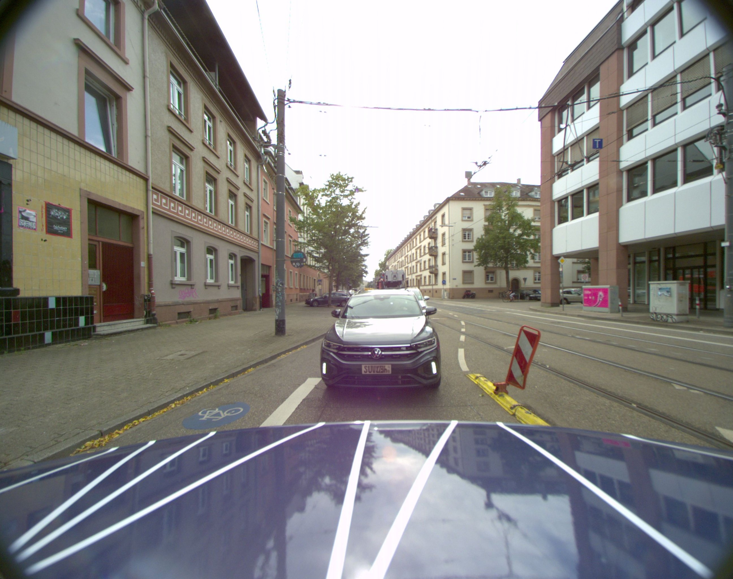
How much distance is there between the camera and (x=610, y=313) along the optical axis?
14.1 metres

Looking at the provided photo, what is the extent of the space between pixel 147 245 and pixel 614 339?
605 inches

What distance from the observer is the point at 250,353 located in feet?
21.9

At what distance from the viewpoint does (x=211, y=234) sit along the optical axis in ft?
41.0

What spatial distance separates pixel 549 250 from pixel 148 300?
23776 millimetres

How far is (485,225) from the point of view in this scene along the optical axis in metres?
38.7

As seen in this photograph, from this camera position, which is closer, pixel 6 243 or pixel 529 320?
pixel 6 243

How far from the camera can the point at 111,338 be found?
6964 mm

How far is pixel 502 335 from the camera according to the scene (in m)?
8.81

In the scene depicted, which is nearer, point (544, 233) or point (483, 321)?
point (483, 321)

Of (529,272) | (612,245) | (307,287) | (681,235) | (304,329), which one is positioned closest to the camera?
(304,329)

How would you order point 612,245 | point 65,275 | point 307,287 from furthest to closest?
point 307,287 → point 612,245 → point 65,275

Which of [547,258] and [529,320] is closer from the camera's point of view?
[529,320]

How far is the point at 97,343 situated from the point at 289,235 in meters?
21.8

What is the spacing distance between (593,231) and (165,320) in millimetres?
22770

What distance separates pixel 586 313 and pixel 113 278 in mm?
21962

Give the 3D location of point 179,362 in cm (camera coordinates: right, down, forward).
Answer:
(-422, 155, 576)

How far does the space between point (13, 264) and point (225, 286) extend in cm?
863

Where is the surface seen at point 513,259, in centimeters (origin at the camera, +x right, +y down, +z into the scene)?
(1920, -426, 3394)

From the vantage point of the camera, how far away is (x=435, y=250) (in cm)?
4500

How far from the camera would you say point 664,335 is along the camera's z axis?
8972 millimetres

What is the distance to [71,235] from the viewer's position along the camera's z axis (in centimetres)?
642

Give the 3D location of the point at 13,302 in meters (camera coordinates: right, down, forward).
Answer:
(-7.23, 0.20, 5.26)
